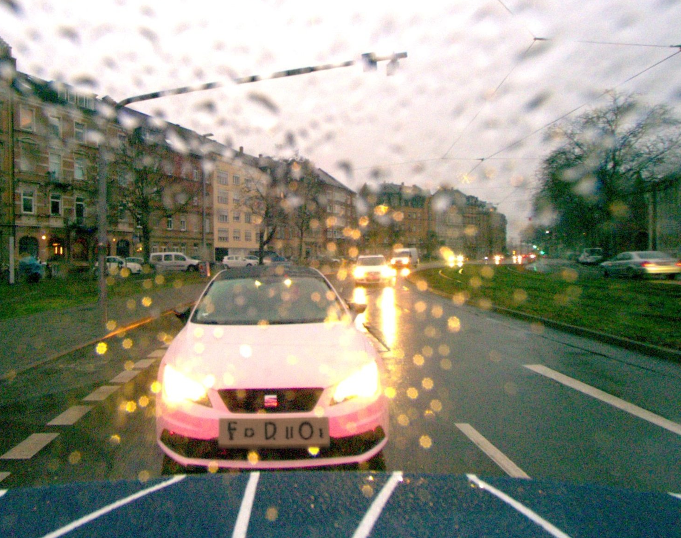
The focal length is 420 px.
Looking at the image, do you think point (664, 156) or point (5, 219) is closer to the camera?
point (5, 219)

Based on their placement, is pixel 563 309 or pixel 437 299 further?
pixel 437 299

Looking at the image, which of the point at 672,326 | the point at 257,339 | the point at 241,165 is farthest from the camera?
the point at 241,165

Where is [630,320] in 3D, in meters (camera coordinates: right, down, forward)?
(6.01, 1.08, 10.64)

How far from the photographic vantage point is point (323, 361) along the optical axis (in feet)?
10.8

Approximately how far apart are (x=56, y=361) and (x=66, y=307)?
6.92m

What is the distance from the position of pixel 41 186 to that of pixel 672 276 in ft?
145

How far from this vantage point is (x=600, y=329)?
30.6 ft

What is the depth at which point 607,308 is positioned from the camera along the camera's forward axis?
42.8ft

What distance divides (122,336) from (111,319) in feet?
6.07

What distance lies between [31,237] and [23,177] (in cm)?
564

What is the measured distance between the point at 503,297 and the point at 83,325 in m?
13.0

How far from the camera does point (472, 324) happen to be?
33.9ft

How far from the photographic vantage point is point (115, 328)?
9055 mm

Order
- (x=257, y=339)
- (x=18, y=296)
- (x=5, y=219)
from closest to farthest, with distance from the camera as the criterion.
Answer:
(x=257, y=339), (x=18, y=296), (x=5, y=219)

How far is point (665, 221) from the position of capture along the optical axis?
75.0m

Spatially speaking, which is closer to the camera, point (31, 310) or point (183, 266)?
point (31, 310)

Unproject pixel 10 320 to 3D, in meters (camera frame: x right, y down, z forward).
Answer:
(-8.50, 1.34, 9.40)

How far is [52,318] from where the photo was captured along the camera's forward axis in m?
9.79

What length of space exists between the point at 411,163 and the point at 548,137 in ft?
118

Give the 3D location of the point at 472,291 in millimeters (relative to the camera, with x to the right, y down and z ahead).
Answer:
(4772, 827, 17647)

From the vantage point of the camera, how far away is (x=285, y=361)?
320 cm

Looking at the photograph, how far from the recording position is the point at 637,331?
9.26 meters
